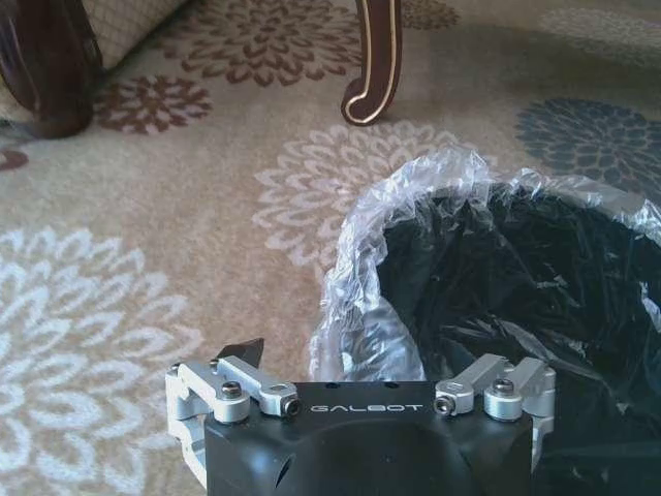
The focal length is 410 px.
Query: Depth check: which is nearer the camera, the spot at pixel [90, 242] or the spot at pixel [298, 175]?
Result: The spot at pixel [90, 242].
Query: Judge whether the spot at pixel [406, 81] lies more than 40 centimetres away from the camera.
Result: Yes.
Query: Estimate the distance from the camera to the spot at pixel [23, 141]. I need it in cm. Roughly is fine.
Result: About 67 centimetres.
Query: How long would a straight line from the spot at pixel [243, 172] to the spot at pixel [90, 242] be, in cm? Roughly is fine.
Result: About 25 centimetres.
